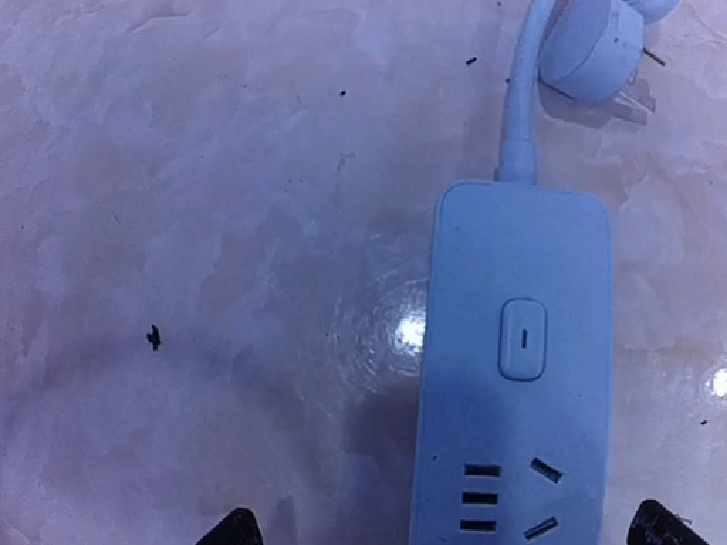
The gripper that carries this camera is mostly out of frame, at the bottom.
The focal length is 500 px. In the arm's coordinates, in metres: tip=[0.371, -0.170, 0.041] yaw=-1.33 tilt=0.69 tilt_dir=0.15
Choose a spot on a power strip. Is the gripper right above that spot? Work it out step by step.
Power strip: pixel (511, 449)
Spot straight below the gripper: (444, 530)
Error right in the picture ≈ 0.014 m
Error up in the picture ≈ 0.017 m
Picture right, in the arm's axes = (cos(yaw), sin(yaw)) = (cos(-1.33), sin(-1.33)) = (0.238, -0.971)
Picture up, in the arm's axes = (-sin(yaw), cos(yaw)) = (0.971, 0.238)
Move = error right × picture right + error up × picture up = 0.014 × (0.238, -0.971) + 0.017 × (0.971, 0.238) = (0.020, -0.010) m
Goal = tip + move = (0.371, -0.170) + (0.020, -0.010) = (0.391, -0.180) m
Distance to move = √(0.020² + (-0.010)²) = 0.022 m
Lined up (within 0.02 m)? 0.022 ≥ 0.02, so no
